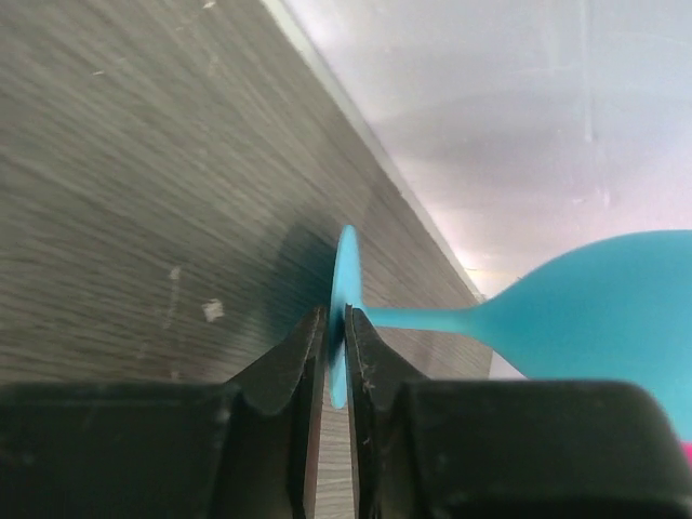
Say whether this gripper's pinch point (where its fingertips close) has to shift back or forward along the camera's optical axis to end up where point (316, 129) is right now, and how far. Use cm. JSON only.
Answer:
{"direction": "forward", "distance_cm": 3.1}

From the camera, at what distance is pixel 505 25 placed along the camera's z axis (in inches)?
6.54

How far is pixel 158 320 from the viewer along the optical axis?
0.404 feet

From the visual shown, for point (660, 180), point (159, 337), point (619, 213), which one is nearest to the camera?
point (159, 337)

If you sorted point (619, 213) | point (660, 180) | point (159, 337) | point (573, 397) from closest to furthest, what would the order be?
point (573, 397), point (159, 337), point (660, 180), point (619, 213)

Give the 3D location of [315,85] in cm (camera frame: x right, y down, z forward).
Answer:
(-1.0, -7.5, 17.7)

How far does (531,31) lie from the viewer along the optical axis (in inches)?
6.52

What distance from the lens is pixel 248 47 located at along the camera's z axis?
0.476 feet

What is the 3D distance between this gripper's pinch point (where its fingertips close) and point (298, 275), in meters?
0.033

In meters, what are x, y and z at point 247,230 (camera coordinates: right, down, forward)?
(-0.033, -0.012, 0.150)

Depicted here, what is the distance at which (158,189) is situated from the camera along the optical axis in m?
0.121

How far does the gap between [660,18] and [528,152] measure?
8.8cm

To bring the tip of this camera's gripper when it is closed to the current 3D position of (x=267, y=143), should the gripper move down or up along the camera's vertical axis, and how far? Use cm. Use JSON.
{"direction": "up", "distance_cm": 6.2}

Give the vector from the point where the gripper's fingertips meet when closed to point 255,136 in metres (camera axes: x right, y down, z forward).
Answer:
(-0.028, -0.063, 0.002)

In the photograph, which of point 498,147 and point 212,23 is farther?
point 498,147

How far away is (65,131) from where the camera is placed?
9.9 cm

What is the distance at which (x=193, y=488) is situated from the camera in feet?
0.102

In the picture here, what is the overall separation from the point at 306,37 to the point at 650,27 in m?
0.134

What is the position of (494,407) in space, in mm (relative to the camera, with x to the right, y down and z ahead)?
(12, 11, 33)

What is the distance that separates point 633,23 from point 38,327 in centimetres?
21.1

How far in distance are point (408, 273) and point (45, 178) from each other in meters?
0.204

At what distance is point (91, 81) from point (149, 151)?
2.1 cm

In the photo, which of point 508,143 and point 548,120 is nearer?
point 548,120

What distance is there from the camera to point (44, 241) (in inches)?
3.82

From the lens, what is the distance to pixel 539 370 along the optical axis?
6.97 inches

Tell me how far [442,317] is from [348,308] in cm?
6.2

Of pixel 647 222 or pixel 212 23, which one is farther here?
pixel 647 222
